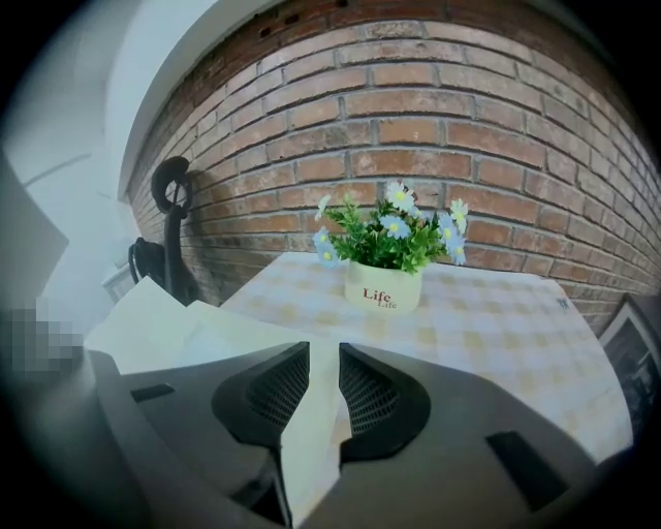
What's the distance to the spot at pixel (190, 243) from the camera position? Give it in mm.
661 millimeters
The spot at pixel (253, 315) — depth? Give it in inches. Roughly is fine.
10 inches
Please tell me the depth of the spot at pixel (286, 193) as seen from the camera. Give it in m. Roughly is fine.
0.36 meters
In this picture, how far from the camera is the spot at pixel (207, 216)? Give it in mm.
506 millimeters
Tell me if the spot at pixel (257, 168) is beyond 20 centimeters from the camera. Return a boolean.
true
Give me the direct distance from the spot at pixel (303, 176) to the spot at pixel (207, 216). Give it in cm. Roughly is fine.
46 centimeters
